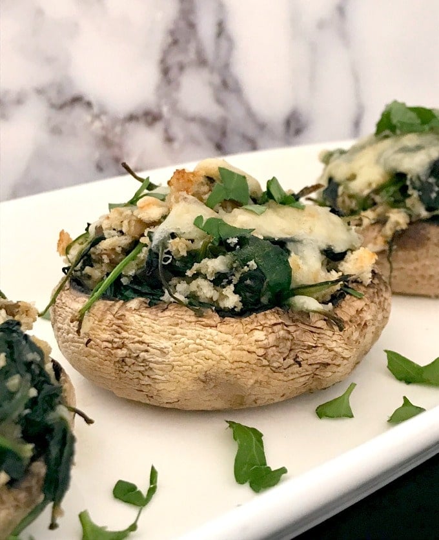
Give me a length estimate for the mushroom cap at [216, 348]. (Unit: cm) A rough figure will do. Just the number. 6
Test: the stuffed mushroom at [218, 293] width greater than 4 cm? Yep.
